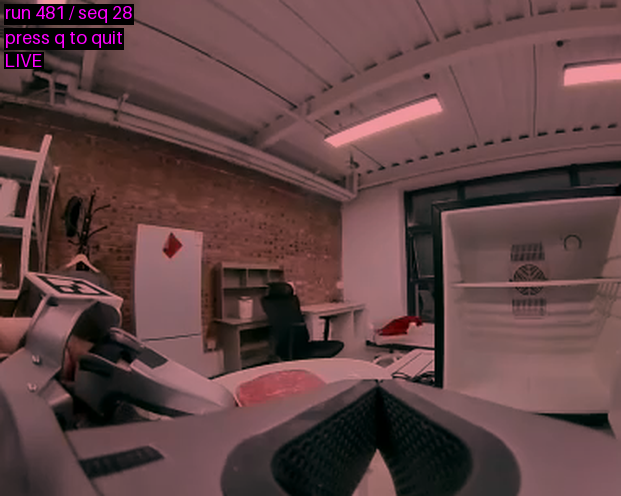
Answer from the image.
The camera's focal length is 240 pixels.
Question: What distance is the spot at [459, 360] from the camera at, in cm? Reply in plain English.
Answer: The spot at [459, 360] sits about 48.9 centimeters away.

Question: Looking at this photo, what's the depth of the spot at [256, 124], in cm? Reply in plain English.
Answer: 286.5 centimeters or so.

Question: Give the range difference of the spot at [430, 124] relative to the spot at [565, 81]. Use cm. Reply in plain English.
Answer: Depth difference is 150.2 centimeters.

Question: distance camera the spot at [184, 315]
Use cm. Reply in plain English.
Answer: That's 197.0 centimeters.

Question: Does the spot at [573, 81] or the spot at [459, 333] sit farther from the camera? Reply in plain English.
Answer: The spot at [573, 81] is more distant.

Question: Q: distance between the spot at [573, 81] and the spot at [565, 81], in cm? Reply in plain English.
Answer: Somewhere around 6.7 centimeters.

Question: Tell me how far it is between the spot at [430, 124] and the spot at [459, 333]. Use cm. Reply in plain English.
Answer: It's about 276.6 centimeters.

